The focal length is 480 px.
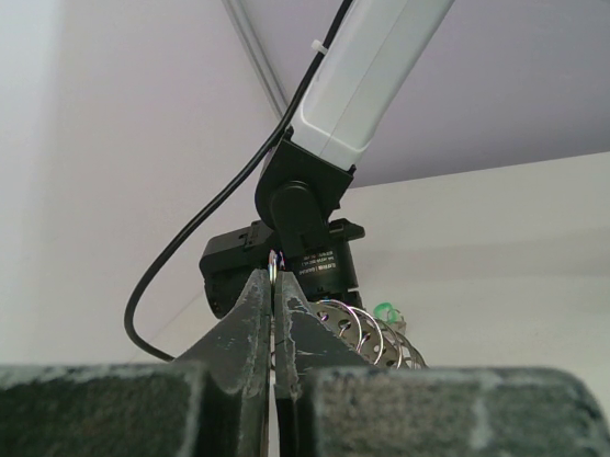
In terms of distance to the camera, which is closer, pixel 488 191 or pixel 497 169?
pixel 488 191

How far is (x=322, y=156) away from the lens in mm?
324

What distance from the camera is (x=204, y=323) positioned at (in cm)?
73.4

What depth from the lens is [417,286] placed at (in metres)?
0.59

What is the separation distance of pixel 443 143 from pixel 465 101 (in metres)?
0.09

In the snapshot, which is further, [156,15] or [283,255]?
[156,15]

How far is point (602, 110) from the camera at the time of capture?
0.71 m

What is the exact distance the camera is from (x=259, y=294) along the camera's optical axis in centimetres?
12.0

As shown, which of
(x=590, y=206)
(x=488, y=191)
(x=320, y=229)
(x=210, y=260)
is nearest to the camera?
(x=320, y=229)

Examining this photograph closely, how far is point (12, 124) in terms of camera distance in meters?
0.62

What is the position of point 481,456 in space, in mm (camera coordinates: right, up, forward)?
(11, -15, 31)

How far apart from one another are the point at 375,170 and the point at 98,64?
21.78 inches

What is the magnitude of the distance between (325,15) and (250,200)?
1.215 ft

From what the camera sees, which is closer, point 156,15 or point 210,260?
point 210,260

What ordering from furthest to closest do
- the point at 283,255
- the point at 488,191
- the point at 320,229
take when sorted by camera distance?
the point at 488,191 → the point at 283,255 → the point at 320,229

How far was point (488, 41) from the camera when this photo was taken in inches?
29.16

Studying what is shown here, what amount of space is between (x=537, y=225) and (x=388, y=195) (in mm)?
300

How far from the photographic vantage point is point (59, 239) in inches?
26.08

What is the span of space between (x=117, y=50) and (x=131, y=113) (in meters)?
0.10

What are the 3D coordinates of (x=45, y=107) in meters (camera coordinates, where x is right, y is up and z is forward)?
(-0.372, 0.173, 0.656)

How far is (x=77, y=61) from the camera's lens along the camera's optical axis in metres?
0.69

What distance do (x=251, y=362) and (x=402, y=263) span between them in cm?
59.0

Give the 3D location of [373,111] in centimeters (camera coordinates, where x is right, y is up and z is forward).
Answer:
(4.5, 7.8, 31.7)
